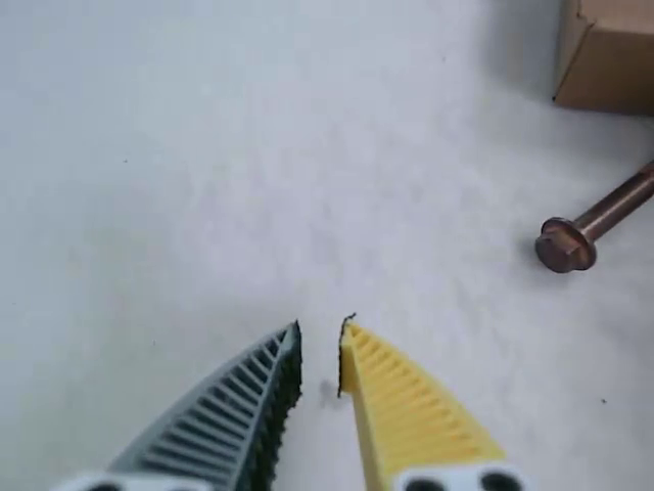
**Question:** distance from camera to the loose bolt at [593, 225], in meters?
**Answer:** 0.15 m

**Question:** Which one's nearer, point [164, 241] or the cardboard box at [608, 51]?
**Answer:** the cardboard box at [608, 51]

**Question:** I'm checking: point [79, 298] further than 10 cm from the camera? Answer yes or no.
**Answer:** yes

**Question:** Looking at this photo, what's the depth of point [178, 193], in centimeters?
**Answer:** 20 cm

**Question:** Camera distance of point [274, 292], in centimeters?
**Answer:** 18 cm

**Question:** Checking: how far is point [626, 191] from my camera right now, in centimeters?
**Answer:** 16 cm

